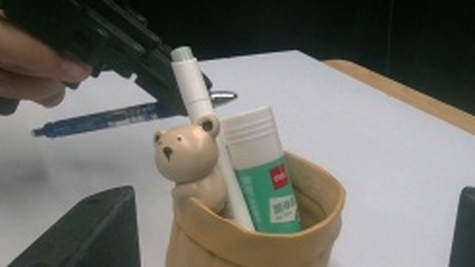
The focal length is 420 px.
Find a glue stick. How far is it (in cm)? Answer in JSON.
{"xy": [261, 178], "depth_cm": 19.6}
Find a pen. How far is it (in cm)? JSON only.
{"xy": [118, 118], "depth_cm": 27.8}
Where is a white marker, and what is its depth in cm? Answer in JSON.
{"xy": [190, 88], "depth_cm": 20.0}
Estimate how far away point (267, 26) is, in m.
1.31
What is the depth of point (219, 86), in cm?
50.9
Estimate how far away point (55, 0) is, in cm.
21.9
